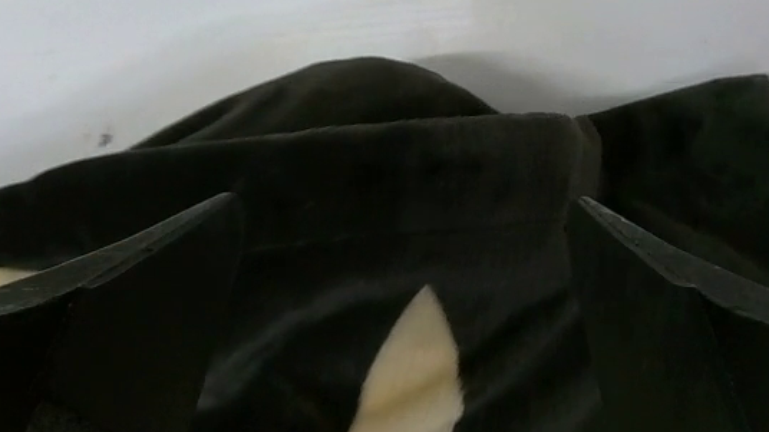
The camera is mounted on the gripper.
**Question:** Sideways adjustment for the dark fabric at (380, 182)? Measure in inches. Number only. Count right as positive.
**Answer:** -0.4

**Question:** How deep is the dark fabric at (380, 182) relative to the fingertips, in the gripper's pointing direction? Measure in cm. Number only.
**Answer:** 3.8

